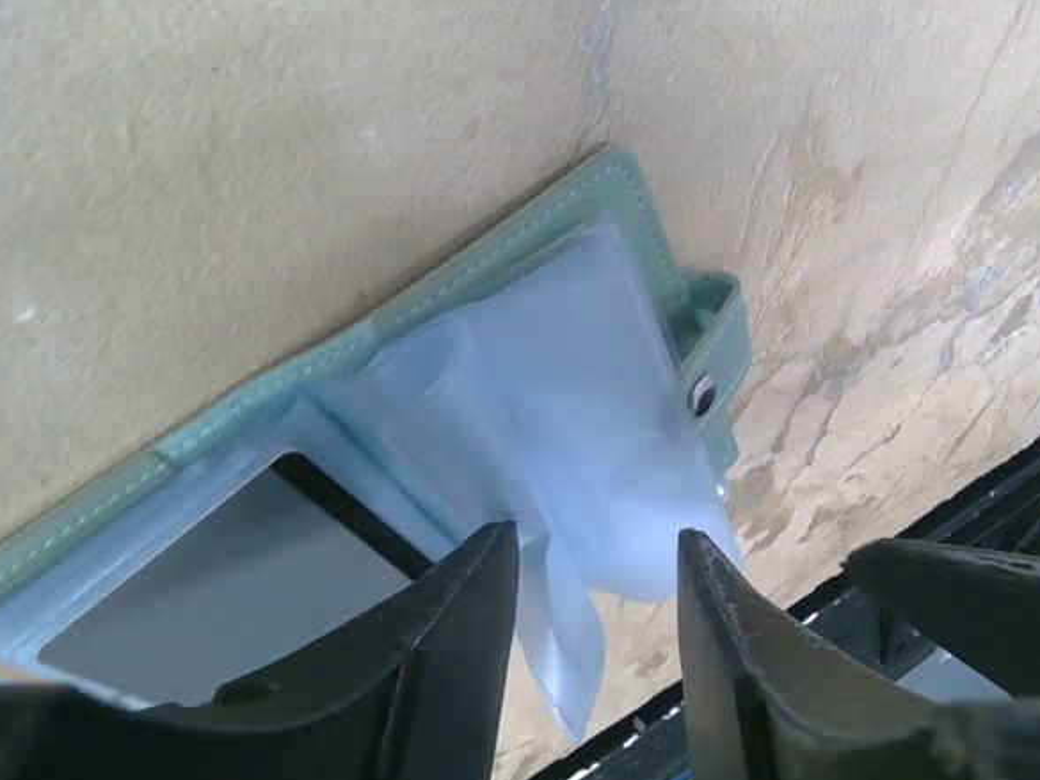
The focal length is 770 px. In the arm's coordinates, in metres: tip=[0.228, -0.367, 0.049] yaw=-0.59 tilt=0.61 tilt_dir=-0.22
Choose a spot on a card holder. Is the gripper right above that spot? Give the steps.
Card holder: pixel (296, 413)
Where the gripper would land: (520, 452)
Gap right in the image ~ -0.042 m
Gap up in the image ~ 0.025 m
Image right, in the arm's axes = (cos(yaw), sin(yaw)) = (cos(-0.59), sin(-0.59)) = (0.831, -0.556)
Image up, in the arm's axes = (-sin(yaw), cos(yaw)) = (0.556, 0.831)
Move = gap right * image right + gap up * image up = -0.042 * (0.831, -0.556) + 0.025 * (0.556, 0.831) = (-0.021, 0.044) m
Goal = tip + move = (0.228, -0.367) + (-0.021, 0.044) = (0.207, -0.323) m
Distance to move = sqrt((-0.021)**2 + 0.044**2) = 0.049 m
Lined up (within 0.02 m)? 0.049 >= 0.02, so no
